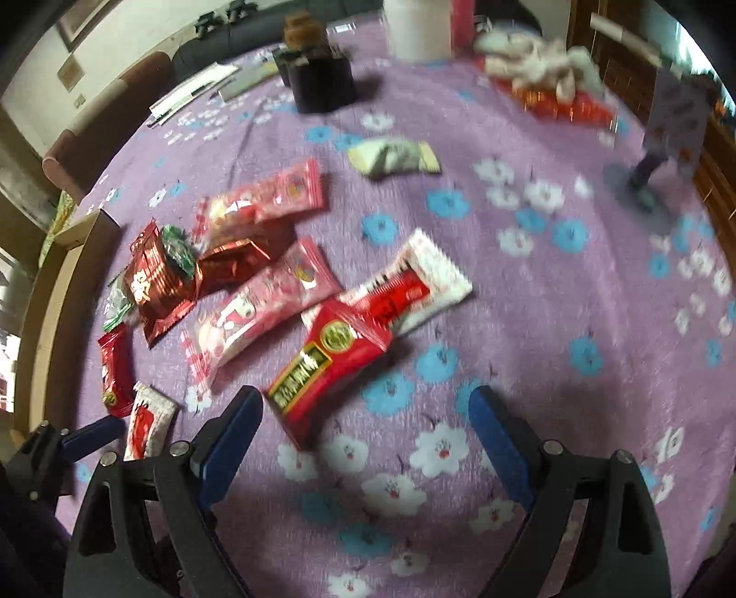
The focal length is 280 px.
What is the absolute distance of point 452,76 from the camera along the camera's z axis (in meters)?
0.22

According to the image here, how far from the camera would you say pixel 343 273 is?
0.15m

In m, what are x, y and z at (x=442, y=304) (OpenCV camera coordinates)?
(0.035, -0.002, 0.125)

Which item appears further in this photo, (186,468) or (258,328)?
(258,328)

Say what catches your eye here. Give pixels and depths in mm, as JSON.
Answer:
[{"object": "red gold-seal packet", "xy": [329, 354], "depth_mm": 111}]

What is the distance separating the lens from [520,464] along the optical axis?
0.06 meters

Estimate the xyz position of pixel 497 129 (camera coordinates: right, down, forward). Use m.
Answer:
(0.096, -0.133, 0.160)

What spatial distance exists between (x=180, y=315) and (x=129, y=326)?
0.06 metres

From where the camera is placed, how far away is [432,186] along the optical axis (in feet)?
0.53

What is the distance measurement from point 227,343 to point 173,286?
0.07 m

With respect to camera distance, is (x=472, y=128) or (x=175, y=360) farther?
(x=472, y=128)

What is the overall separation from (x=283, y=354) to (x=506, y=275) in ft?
0.40

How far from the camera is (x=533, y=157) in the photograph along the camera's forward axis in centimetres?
14.9

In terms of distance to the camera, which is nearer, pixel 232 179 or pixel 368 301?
pixel 368 301

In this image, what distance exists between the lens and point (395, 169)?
0.17 metres

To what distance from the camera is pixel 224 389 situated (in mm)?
133

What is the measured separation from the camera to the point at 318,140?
19.5cm
